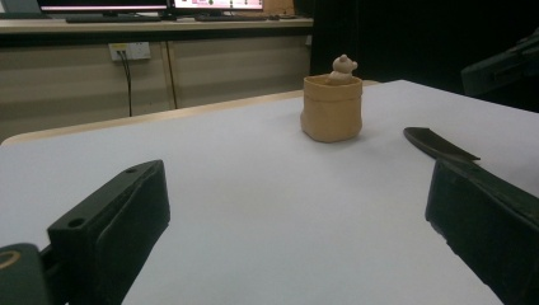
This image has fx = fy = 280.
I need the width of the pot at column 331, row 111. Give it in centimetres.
7.4 centimetres

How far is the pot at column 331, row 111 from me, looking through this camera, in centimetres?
35.0 centimetres

